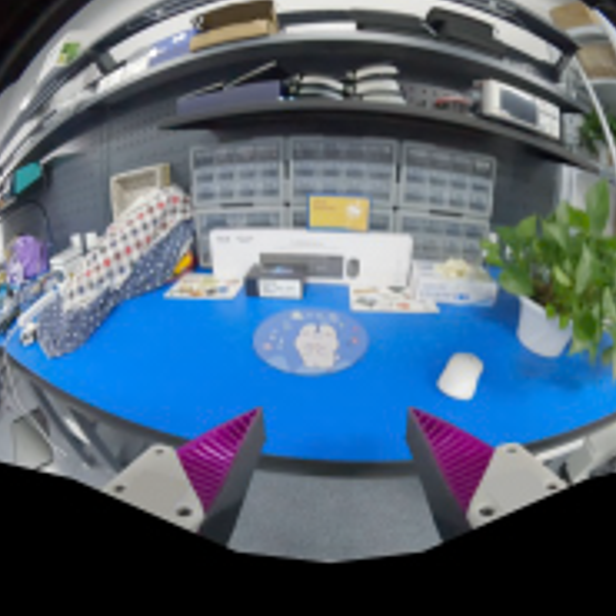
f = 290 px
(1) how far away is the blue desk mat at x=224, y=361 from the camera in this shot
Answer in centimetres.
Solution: 49.5 cm.
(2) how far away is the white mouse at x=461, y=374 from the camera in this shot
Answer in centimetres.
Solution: 40.3 cm.
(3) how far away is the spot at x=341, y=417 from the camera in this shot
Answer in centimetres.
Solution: 38.4 cm.
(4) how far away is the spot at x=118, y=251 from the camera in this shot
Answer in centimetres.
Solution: 65.6 cm.
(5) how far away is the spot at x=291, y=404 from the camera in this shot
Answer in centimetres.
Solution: 40.8 cm.
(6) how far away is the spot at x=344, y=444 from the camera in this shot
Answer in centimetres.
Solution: 34.3 cm.
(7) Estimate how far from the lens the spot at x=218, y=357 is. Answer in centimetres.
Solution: 50.4 cm.
